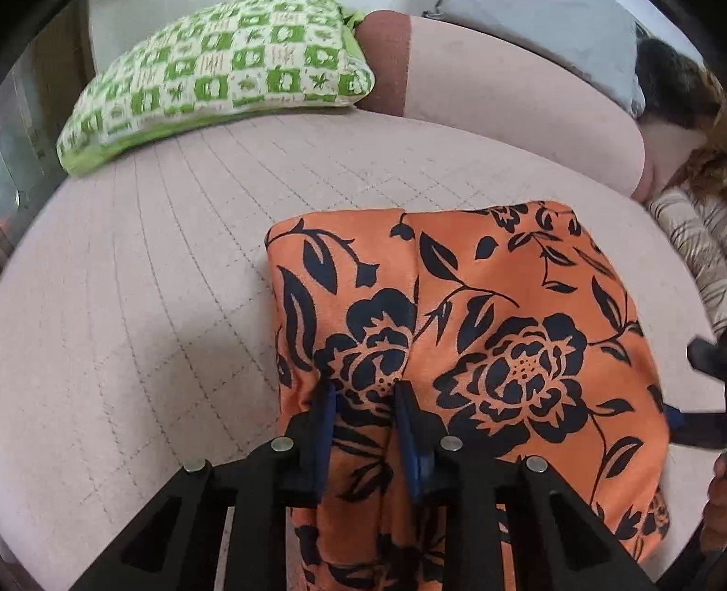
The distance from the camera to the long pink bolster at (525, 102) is 0.37 meters.
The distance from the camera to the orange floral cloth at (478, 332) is 0.13 meters.
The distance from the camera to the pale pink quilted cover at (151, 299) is 0.16 meters.
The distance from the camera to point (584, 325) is 0.13 meters.
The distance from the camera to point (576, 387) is 0.12 meters.
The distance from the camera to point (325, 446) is 0.08 meters.
